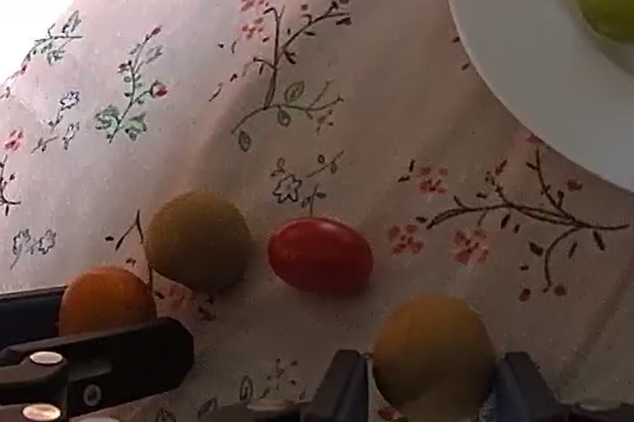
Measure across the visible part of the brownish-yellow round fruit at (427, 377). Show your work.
Real size ≈ 2.5 cm
Edges: (414, 421), (453, 296)
Apparent size = √((453 − 414)² + (421 − 296)²) = 131 px
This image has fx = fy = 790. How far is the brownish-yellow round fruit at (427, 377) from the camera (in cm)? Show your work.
Distance = focal length × real size / apparent size = 790 × 2.5 / 131 = 15.1 cm
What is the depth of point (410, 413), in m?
0.144
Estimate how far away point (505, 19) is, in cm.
21.3
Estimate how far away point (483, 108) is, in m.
0.217
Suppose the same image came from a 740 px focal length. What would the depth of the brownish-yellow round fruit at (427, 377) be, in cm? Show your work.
Distance = focal length × real size / apparent size = 740 × 2.5 / 131 = 14.1 cm
